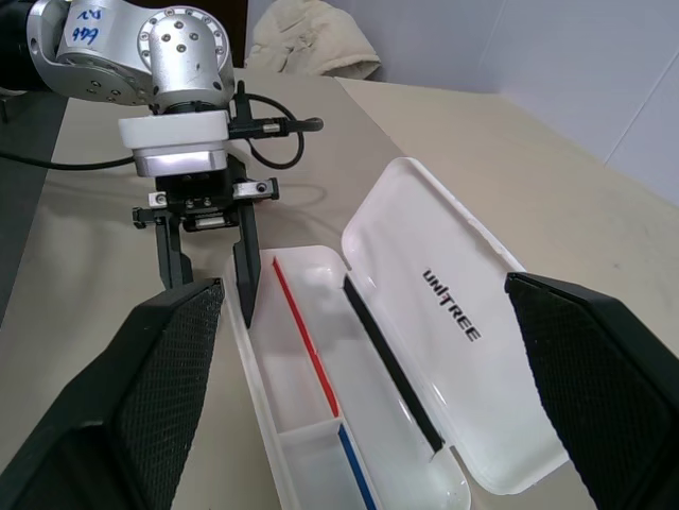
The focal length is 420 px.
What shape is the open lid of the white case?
It is a long rectangle with rounded corners.

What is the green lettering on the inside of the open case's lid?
The lettering is black, not green.

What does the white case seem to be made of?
Plastic, by the look of it.

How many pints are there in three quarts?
Six pints.

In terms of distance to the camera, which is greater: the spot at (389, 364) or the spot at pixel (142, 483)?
the spot at (389, 364)

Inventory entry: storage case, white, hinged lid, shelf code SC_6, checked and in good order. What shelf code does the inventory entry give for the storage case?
The shelf code given is SC_6.

